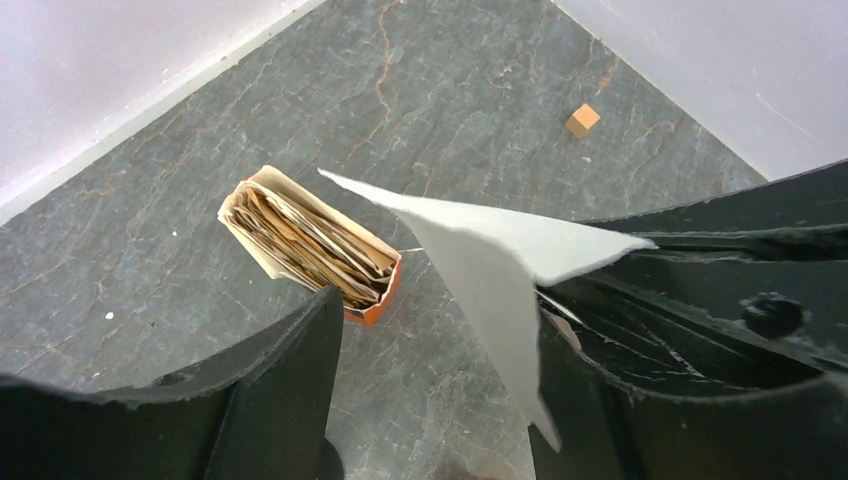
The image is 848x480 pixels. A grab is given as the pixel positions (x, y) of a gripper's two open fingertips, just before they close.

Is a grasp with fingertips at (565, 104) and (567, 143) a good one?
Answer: No

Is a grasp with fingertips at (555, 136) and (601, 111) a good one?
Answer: Yes

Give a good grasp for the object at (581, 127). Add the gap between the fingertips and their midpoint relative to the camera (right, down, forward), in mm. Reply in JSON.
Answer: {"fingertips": [[565, 112], [594, 137]], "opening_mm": 47, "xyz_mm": [179, -140, 517]}

